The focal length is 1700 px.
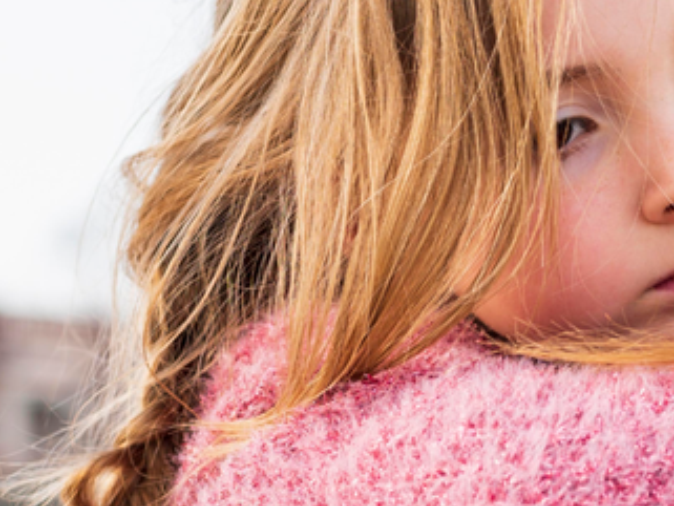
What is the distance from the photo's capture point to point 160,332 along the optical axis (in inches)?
50.8

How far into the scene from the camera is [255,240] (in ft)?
4.24

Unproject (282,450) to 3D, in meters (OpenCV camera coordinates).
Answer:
(-0.03, 0.12, 1.04)

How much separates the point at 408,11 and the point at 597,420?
1.35 ft

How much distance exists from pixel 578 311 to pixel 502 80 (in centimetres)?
17

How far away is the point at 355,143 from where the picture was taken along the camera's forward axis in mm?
1181

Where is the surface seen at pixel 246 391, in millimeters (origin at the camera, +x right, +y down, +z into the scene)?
(-59, 91, 1120)

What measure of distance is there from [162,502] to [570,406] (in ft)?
1.34

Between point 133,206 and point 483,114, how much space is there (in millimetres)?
338

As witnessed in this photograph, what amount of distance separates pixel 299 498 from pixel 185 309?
31 cm

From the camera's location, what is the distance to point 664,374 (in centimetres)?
96

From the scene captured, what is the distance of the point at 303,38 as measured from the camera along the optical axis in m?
1.26

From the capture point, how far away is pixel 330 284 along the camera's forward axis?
112 centimetres

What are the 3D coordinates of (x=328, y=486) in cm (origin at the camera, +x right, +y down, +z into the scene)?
(0, 14, 99)

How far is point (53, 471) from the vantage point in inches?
53.1

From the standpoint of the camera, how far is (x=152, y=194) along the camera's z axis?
4.32 ft

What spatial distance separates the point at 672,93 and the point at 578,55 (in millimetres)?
70

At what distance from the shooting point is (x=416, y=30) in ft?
3.89
